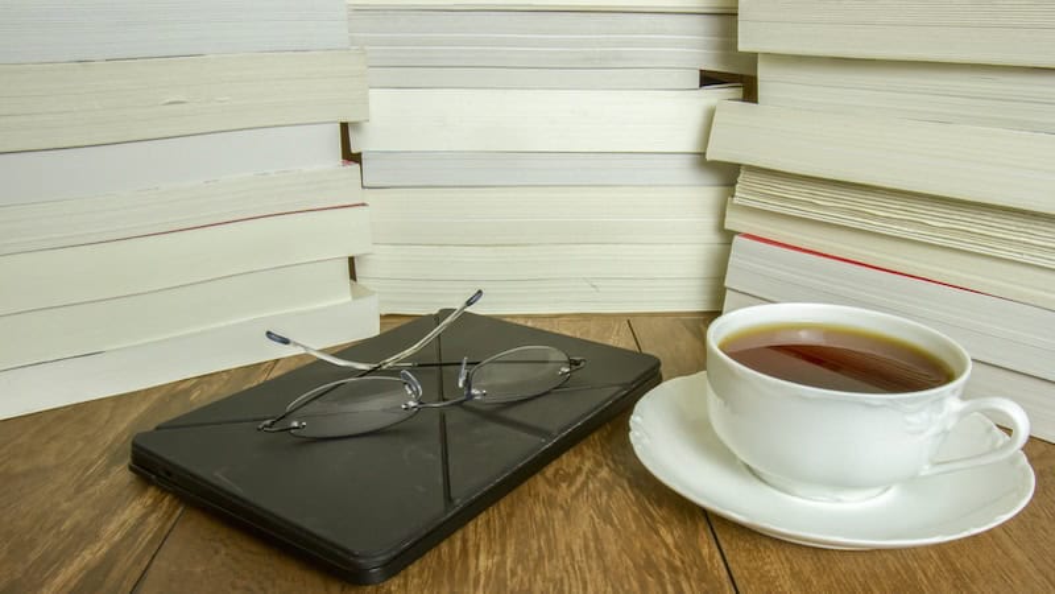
farther from camera (the book at pixel (546, 38) vs the eyeglasses) = The book
distance between the white teacup at pixel (842, 420) and the tablet case at pixel (394, 462) = 0.164 m
max dimension of the white teacup = 0.112 m
the white saucer length = 0.142 m
sensor-to-white saucer distance = 0.452 m
